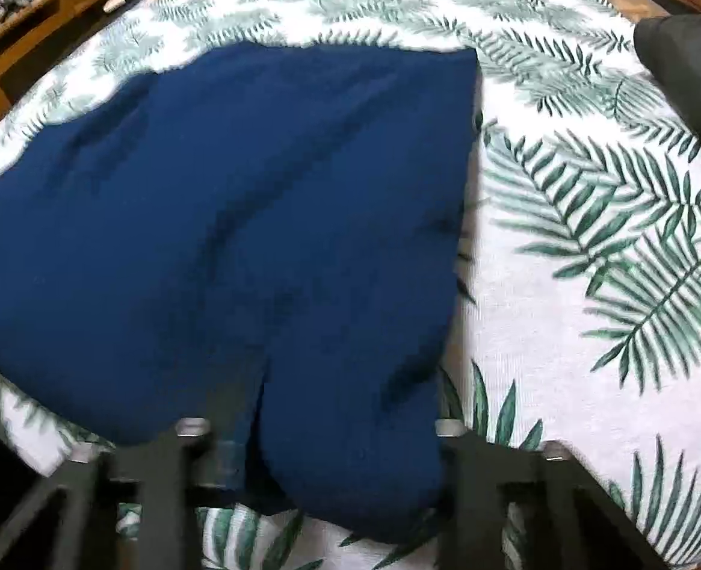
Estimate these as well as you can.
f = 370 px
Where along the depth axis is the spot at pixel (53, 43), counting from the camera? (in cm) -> Approximately 97 centimeters.
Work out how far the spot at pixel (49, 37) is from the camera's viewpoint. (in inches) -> Approximately 37 inches.
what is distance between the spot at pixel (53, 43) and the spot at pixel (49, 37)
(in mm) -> Approximately 44 millimeters.
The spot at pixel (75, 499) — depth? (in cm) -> Approximately 5 centimeters.
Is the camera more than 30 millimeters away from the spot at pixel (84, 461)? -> Yes.
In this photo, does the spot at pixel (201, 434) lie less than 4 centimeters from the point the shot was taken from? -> No.
